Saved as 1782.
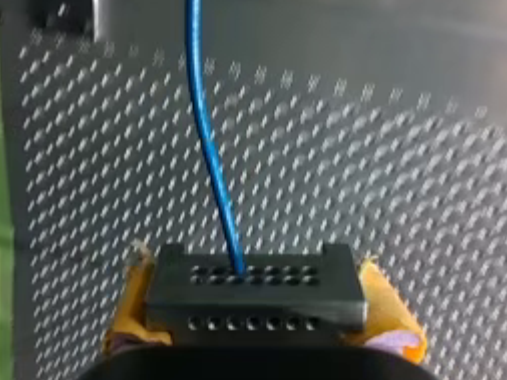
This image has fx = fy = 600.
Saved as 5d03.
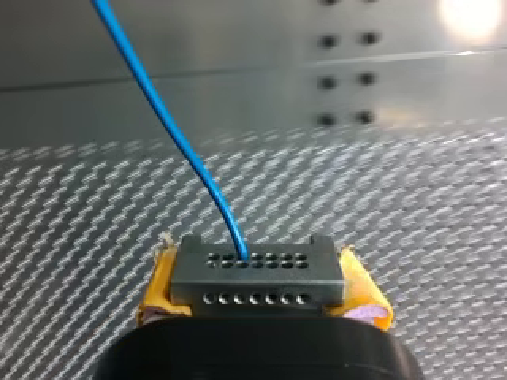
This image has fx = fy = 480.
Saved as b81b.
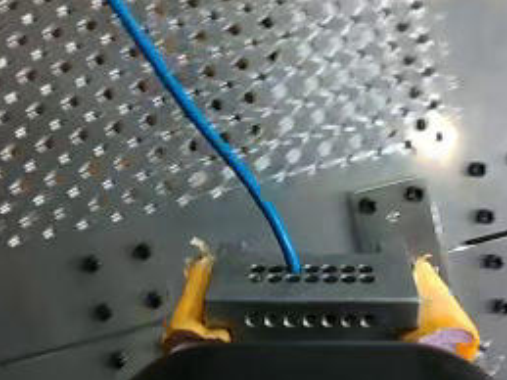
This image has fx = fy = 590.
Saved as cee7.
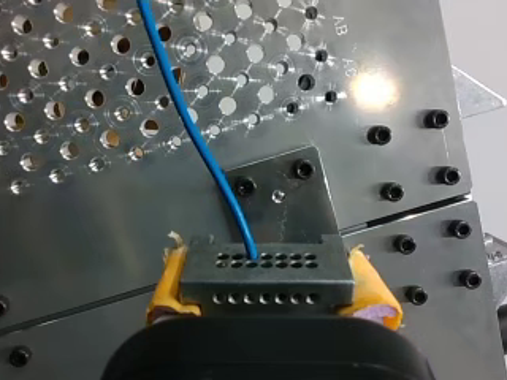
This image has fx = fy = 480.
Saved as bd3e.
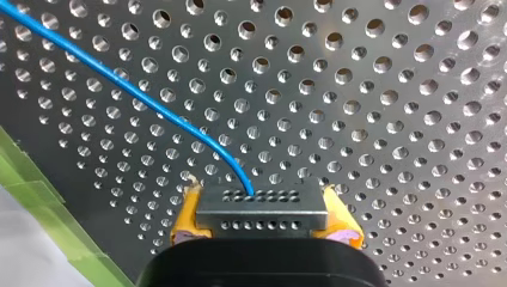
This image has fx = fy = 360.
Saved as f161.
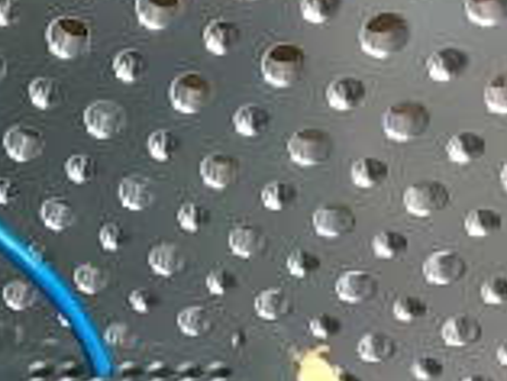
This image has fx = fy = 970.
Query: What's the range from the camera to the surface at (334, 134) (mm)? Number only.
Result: 213
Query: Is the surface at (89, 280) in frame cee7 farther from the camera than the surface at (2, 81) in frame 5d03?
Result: no
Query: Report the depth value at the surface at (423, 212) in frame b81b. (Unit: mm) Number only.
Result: 355
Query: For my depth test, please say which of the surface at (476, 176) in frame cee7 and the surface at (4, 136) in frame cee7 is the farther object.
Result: surface at (476, 176) in frame cee7
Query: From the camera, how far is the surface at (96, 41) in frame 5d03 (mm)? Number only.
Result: 381
